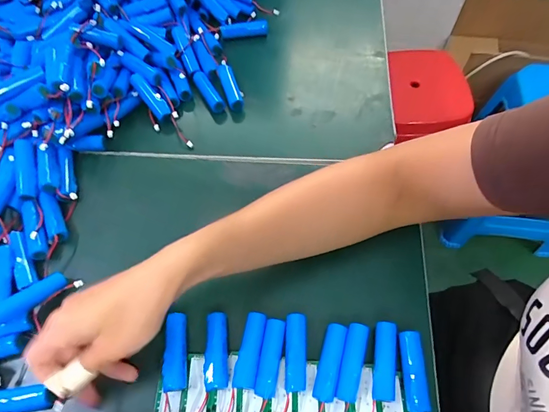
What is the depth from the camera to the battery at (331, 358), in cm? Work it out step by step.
Edges: (336, 323), (322, 402)
Actual size parallel to the image plane ≈ 7.2 cm
Size in pixels = sqrt((336 - 322)^2 + (402 - 323)^2) = 80 px
Focal length ≈ 370 px
Distance from the camera = focal length * actual size / size in pixels = 370 * 7.2 / 80 = 33.3 cm
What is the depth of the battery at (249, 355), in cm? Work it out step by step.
Edges: (256, 312), (242, 389)
Actual size parallel to the image plane ≈ 7.1 cm
Size in pixels = sqrt((256 - 242)^2 + (389 - 312)^2) = 78 px
Distance from the camera = focal length * actual size / size in pixels = 370 * 7.1 / 78 = 33.7 cm
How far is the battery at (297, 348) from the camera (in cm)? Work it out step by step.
Edges: (296, 313), (295, 392)
Actual size parallel to the image plane ≈ 7.2 cm
Size in pixels = sqrt((296 - 295)^2 + (392 - 313)^2) = 79 px
Distance from the camera = focal length * actual size / size in pixels = 370 * 7.2 / 79 = 33.7 cm
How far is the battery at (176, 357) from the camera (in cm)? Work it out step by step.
Edges: (174, 312), (174, 391)
Actual size parallel to the image plane ≈ 7.2 cm
Size in pixels = 391 - 312 = 79 px
Distance from the camera = focal length * actual size / size in pixels = 370 * 7.2 / 79 = 33.7 cm
